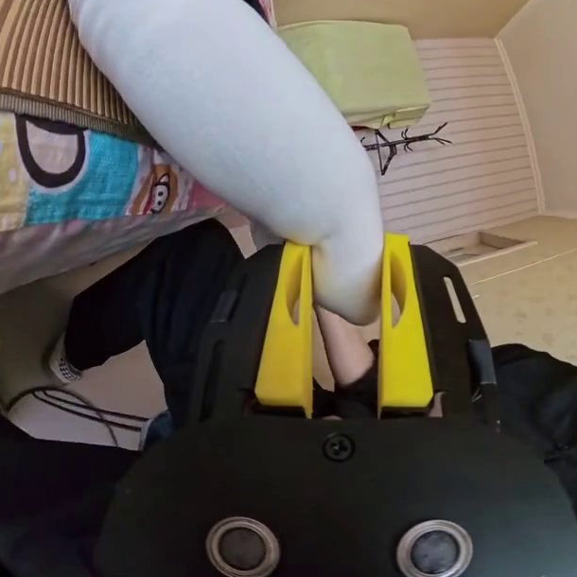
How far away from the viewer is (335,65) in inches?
64.14

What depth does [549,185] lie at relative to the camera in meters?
1.768

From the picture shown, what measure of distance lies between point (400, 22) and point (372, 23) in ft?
1.002

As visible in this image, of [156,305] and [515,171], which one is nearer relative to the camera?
[156,305]

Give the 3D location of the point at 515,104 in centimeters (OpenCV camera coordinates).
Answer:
(239.1, -194.2, 170.4)

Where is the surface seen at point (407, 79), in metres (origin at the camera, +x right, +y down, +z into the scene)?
(0.946, -1.776, 1.673)

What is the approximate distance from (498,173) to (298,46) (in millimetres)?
2340

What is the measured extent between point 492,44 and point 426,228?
2.369 metres

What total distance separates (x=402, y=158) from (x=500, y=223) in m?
1.320

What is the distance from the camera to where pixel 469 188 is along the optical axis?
2.137 metres

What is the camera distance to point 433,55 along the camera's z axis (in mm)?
1755

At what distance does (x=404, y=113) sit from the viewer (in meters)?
1.847

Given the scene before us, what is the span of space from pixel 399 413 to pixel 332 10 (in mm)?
2589

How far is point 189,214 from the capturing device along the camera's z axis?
1.268 ft

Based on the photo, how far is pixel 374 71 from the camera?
5.395 feet

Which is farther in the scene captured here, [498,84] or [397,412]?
[498,84]

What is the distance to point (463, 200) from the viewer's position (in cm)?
218.8

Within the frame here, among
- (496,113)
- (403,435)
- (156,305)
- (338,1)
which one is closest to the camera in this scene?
(403,435)

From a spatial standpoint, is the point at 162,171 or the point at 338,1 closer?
the point at 162,171

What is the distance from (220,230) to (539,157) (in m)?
3.259

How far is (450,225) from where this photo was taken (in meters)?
2.293

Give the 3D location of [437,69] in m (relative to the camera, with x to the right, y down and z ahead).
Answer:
(1.413, -2.195, 1.805)

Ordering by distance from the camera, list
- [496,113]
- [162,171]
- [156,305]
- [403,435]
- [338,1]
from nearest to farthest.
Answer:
[403,435], [162,171], [156,305], [338,1], [496,113]
